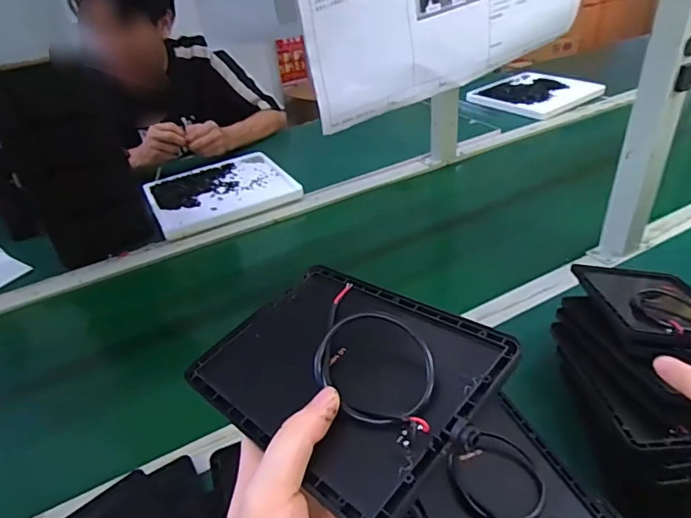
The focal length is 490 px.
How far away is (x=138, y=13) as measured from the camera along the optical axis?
3.772 ft

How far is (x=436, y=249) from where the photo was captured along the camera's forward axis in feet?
3.598

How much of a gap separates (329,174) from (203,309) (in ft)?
1.350

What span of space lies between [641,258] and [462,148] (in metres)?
0.519

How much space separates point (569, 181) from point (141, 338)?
1008 mm

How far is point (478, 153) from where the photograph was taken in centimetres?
116.9

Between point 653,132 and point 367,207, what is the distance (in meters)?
0.551

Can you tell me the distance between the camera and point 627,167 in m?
0.684

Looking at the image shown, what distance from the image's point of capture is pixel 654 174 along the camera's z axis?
66.4 cm

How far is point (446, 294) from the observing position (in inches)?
44.04

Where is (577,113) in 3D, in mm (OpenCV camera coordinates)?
(614, -386, 1291)

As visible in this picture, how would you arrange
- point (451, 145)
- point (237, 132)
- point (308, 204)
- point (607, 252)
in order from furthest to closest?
point (237, 132) → point (451, 145) → point (308, 204) → point (607, 252)

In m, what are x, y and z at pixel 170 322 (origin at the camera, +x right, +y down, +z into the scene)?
(-0.286, 0.105, 0.800)

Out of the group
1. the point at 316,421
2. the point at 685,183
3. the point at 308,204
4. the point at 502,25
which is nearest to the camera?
the point at 316,421

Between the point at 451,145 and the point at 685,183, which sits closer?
the point at 451,145

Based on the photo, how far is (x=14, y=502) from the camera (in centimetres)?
66.1

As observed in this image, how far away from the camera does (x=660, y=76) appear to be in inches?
23.67

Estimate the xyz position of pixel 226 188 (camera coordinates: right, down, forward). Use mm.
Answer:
(-259, -153, 1056)

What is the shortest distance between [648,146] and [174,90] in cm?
110.8

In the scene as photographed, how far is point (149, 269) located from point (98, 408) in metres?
0.279

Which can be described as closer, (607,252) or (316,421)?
(316,421)

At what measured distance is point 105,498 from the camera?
1.545 feet

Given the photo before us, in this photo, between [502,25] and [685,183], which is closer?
[502,25]
